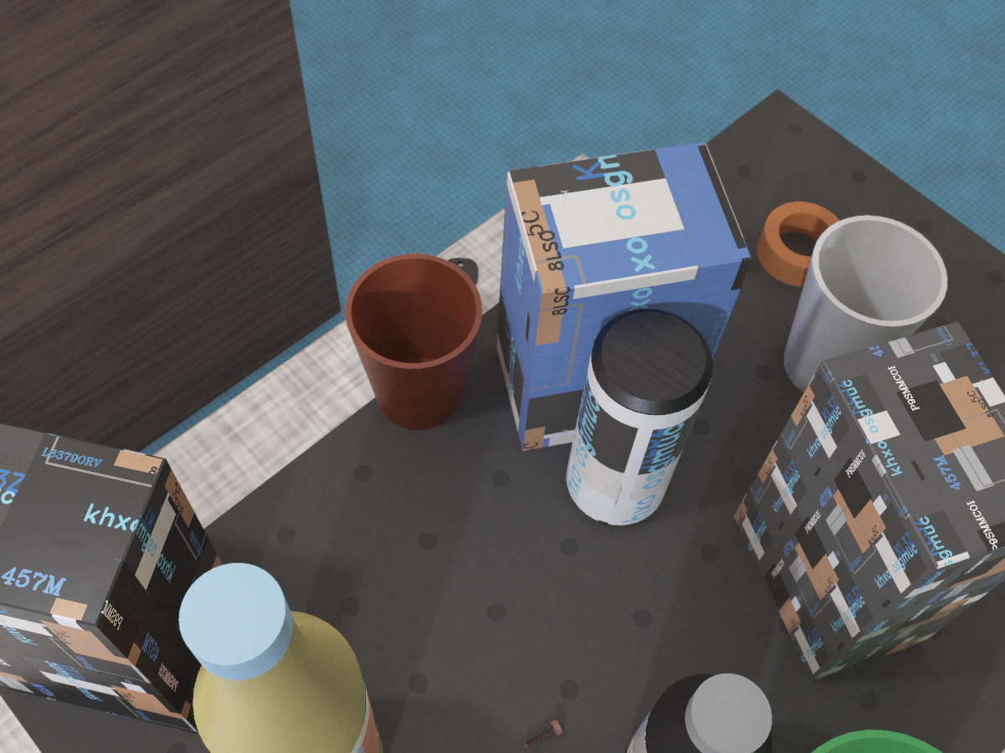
The cup at pixel [867, 284] has a depth from the camera of 23.8 inches.
The distance of the cup at pixel [867, 284] from the bolt at pixel [545, 734] is about 11.6 inches.
In camera coordinates, point [845, 176] has a depth of 27.7 inches.
As for point [958, 578] and the bolt at pixel [545, 734], the farther away is the bolt at pixel [545, 734].
The camera sees point [623, 333] at a depth of 19.0 inches.
The estimated distance from point [634, 646] to point [634, 373] is 6.2 inches.
